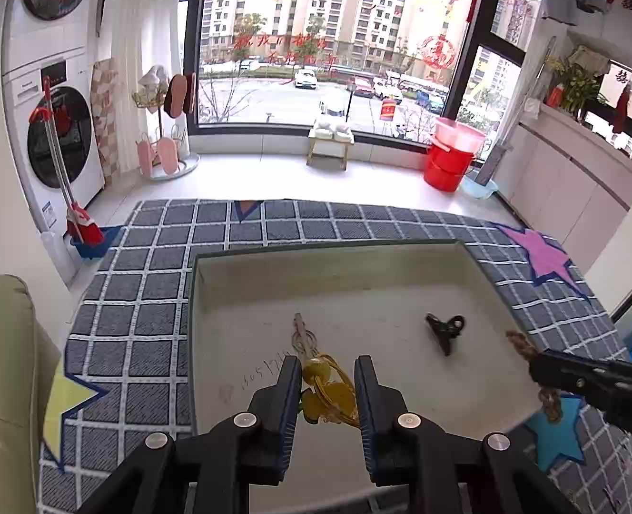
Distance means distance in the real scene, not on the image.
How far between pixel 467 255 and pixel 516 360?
5.16 inches

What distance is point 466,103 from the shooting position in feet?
5.57

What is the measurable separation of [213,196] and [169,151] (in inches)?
16.61

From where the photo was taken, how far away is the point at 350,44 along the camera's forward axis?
4.835ft

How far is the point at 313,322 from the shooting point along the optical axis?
0.800 ft

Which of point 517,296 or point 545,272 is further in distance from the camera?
point 545,272

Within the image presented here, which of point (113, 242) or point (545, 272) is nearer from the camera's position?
point (113, 242)

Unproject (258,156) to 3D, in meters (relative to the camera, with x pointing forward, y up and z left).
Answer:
(1.807, 0.653, 0.372)

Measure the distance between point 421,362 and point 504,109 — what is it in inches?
90.97

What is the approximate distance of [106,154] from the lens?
131.9 centimetres

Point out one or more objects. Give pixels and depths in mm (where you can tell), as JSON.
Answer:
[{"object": "yellow wire bracelet", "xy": [328, 388]}, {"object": "tray", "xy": [240, 297], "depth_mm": 254}]

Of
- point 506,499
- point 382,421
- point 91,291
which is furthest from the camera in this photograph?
point 91,291

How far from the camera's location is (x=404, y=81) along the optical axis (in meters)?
1.65

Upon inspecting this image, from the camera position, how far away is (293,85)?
5.433ft

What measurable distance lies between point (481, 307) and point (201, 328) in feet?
0.93

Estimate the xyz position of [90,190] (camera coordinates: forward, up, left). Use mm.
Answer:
(1233, 401, 1231)

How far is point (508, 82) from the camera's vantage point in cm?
153.1

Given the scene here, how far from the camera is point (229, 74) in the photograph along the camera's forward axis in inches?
61.16
